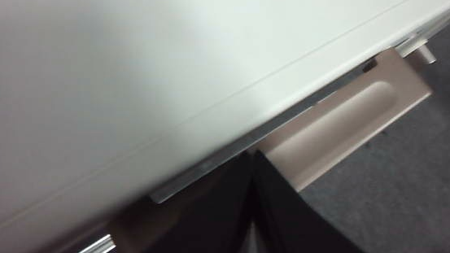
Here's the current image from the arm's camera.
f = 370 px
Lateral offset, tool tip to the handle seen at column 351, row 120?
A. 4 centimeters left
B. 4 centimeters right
B. 4 centimeters right
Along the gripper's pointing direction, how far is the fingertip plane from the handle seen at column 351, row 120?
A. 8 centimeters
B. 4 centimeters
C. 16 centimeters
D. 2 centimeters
D. 2 centimeters
